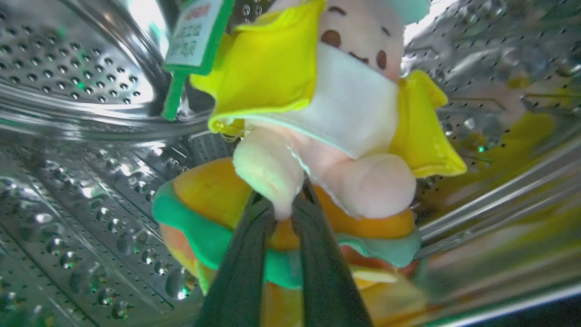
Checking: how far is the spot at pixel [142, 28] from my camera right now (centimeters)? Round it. Roughly 23 cm.
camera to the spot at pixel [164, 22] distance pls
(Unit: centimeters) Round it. About 23 cm.
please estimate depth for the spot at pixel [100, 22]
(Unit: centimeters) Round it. Close to 21 cm.
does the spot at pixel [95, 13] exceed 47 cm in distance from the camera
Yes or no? no
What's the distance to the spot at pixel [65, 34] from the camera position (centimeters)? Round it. I'd estimate 21 cm.
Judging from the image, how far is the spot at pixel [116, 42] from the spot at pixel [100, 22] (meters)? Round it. Roughly 0.02 m in a straight line.
